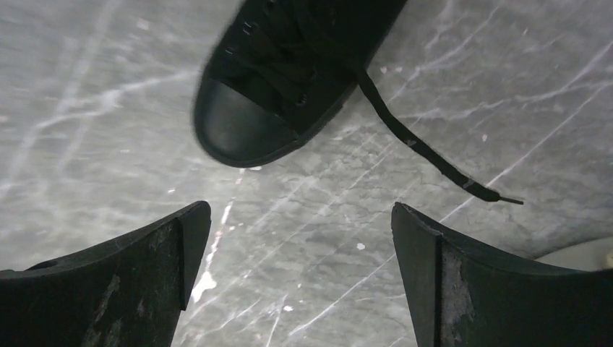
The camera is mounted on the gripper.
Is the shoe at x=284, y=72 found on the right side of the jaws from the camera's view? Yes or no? no
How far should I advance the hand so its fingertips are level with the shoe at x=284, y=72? around 0.081 m
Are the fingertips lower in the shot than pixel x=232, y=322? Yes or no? no
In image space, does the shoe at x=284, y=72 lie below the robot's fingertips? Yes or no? no
